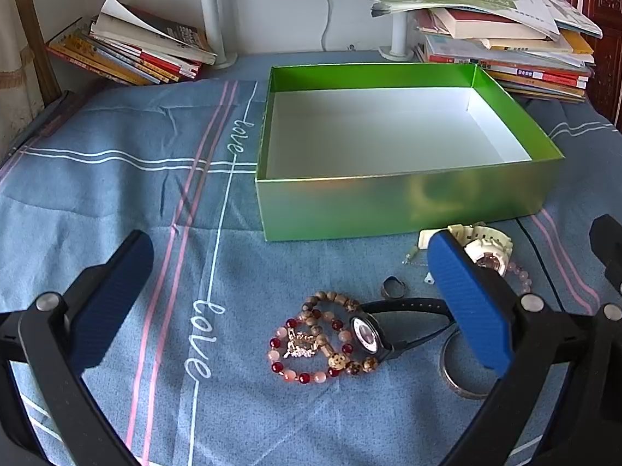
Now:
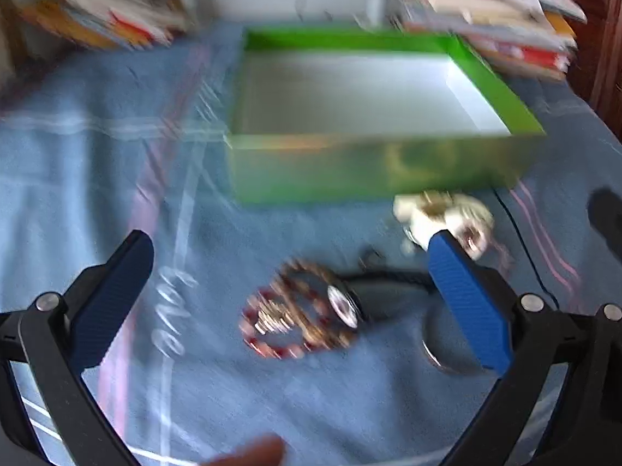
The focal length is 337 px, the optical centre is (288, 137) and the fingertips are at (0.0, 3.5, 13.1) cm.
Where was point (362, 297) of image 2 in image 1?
[385, 326]
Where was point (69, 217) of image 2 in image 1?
[101, 248]
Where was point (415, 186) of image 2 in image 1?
[439, 219]
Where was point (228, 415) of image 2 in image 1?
[252, 436]
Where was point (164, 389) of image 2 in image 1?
[191, 411]
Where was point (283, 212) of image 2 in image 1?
[311, 247]
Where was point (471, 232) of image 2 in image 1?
[490, 258]
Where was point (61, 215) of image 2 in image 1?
[93, 245]
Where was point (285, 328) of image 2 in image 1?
[309, 355]
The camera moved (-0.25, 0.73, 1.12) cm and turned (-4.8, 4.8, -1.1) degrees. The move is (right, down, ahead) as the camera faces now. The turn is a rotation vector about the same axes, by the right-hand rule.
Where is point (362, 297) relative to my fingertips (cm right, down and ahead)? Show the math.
Same point in image 1: (385, 326)
Lens distortion: too large to triangulate
Depth ≈ 21.4 cm
Right of the camera ≈ 5.2 cm
Down from the camera ≈ 11.3 cm
From the fingertips = (right, down, depth) − fingertips = (5.2, 11.3, 21.4) − (0.0, 3.5, 13.1) = (5.2, 7.8, 8.3) cm
Would closing now pinch that exact spot? no
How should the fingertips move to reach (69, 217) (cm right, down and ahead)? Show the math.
Same point in image 1: (101, 248)
Lens distortion: too large to triangulate
Depth ≈ 25.7 cm
Right of the camera ≈ -20.3 cm
Down from the camera ≈ 7.5 cm
From the fingertips = (right, down, depth) − fingertips = (-20.3, 7.5, 25.7) − (0.0, 3.5, 13.1) = (-20.3, 4.0, 12.6) cm
Would closing now pinch that exact spot? no
